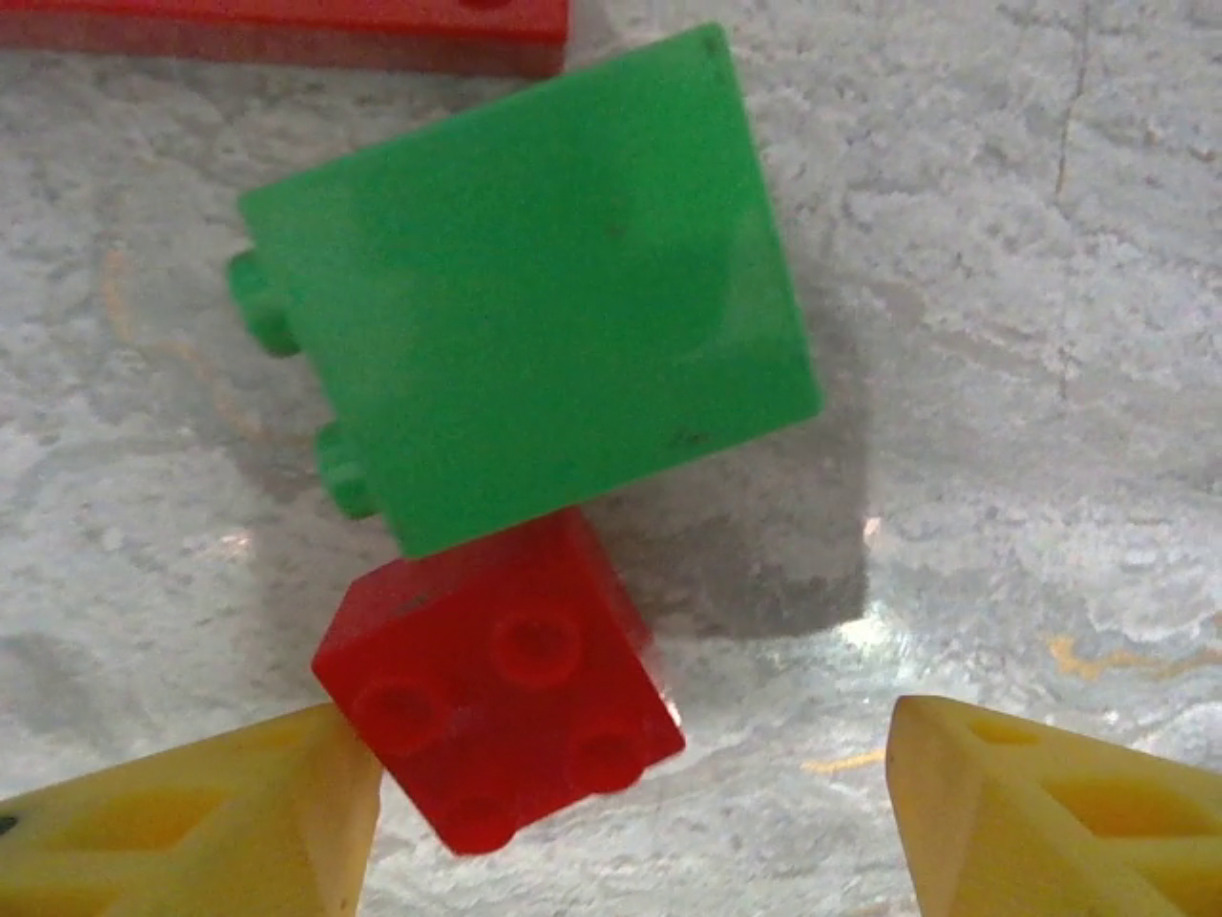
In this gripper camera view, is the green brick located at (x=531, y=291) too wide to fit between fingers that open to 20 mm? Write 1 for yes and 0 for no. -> 1
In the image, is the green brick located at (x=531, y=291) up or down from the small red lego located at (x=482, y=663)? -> up
